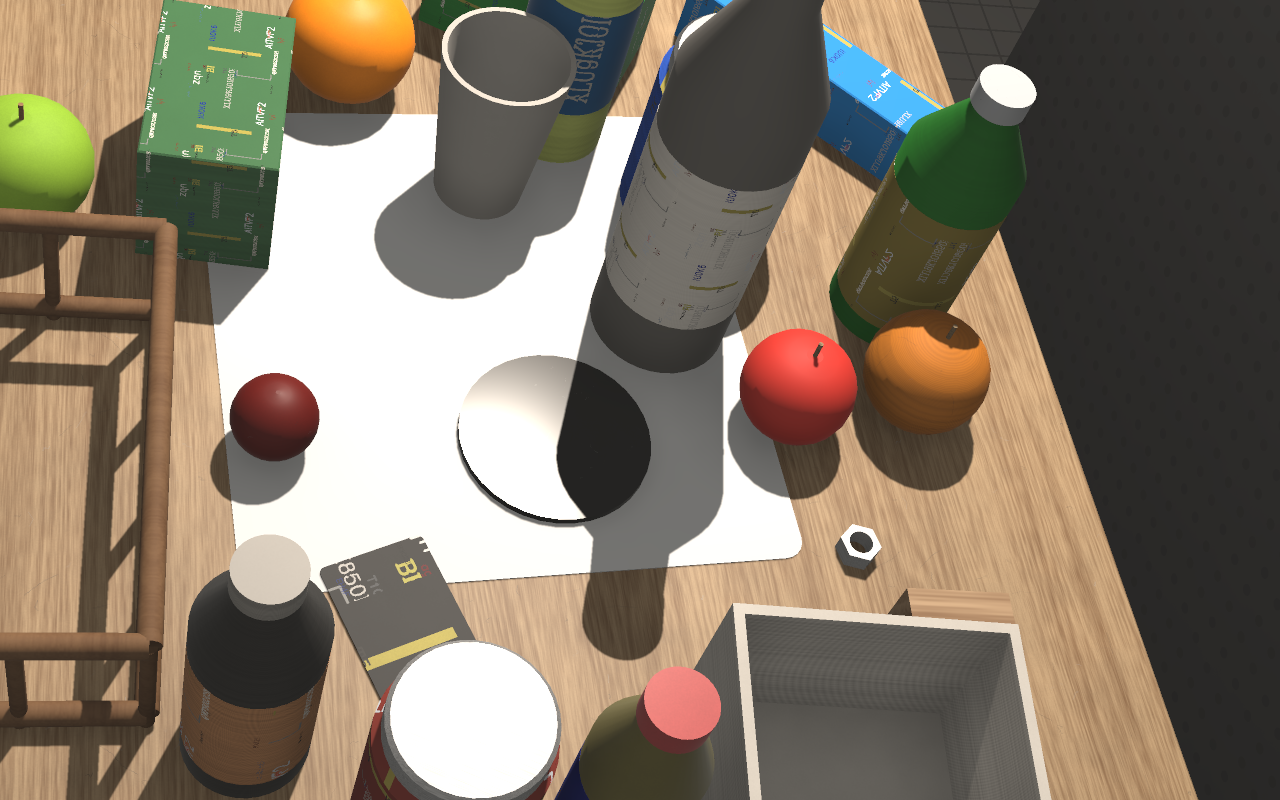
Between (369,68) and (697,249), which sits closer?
(697,249)

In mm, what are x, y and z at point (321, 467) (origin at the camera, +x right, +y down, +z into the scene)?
(-157, 33, 873)

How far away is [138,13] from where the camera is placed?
3.333 feet

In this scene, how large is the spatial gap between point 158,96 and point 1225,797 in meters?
0.854

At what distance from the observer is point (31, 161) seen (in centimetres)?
86.6

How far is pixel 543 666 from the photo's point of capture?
0.841 metres

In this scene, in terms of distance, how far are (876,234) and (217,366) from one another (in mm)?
355

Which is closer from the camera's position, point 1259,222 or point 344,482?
point 344,482

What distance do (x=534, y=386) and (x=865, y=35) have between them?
1.262 ft

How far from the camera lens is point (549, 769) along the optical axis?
0.696m

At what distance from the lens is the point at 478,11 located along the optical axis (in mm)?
934

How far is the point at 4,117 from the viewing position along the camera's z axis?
870 millimetres

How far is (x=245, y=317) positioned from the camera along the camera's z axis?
0.913m

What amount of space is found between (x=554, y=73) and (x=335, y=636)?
0.326m

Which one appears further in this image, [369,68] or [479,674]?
[369,68]

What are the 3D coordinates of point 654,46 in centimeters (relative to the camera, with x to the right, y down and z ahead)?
(0.9, -22.0, 110.4)

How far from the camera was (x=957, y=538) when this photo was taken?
94.3 centimetres
